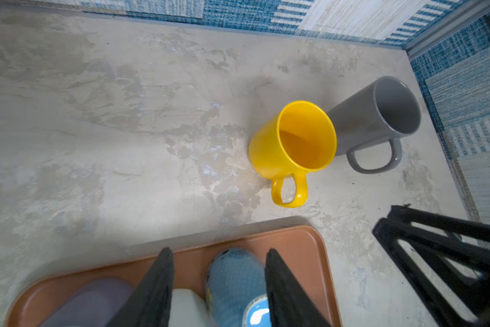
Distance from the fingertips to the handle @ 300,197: 15cm.
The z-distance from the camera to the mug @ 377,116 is 24cm.
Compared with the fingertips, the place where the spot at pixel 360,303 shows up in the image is lower.
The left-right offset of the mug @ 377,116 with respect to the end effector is 19cm right.
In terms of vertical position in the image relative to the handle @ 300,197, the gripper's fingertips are further down.
